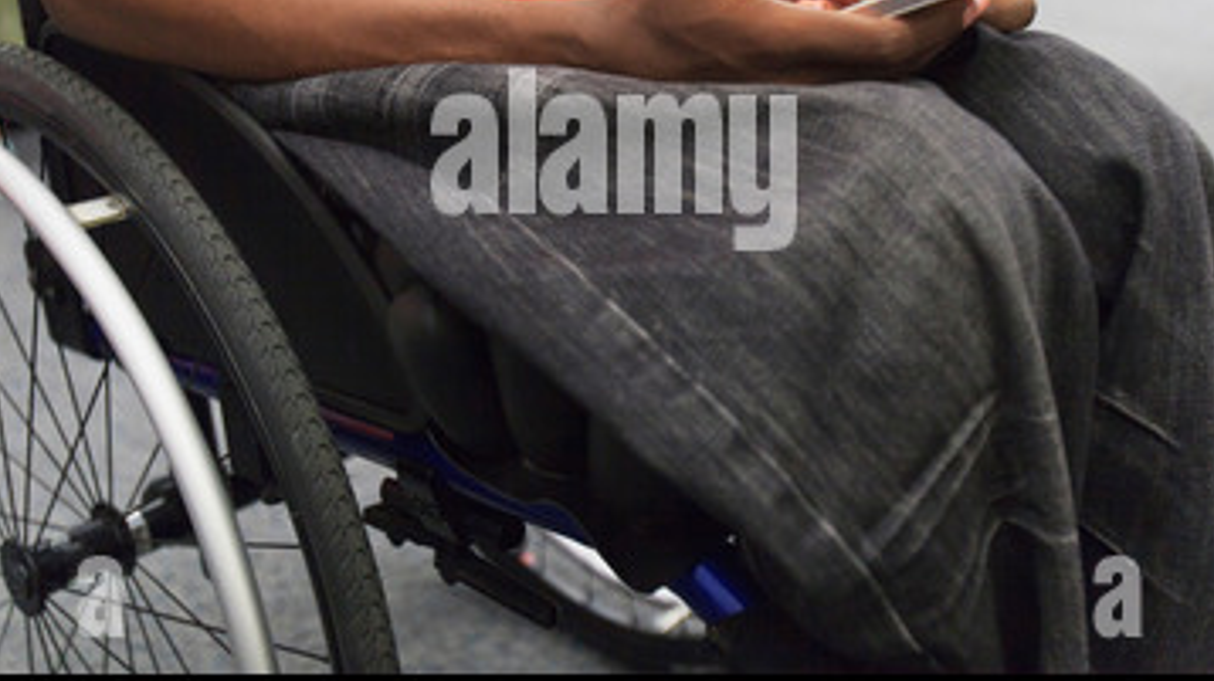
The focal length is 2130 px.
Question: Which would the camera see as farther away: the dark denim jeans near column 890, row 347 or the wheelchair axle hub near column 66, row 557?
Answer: The wheelchair axle hub.

